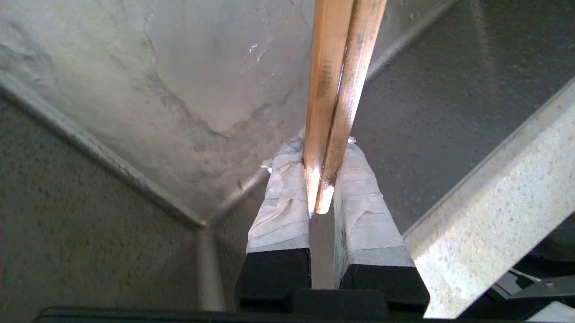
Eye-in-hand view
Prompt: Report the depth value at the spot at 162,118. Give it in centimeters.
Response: 33.1 cm

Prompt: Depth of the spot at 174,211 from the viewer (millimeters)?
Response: 357 mm

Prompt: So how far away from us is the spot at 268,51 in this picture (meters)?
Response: 0.330 m

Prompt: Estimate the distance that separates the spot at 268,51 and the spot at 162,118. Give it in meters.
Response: 0.142 m

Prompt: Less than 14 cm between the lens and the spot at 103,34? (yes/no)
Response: No

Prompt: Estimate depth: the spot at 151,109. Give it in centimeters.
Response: 32.1 cm

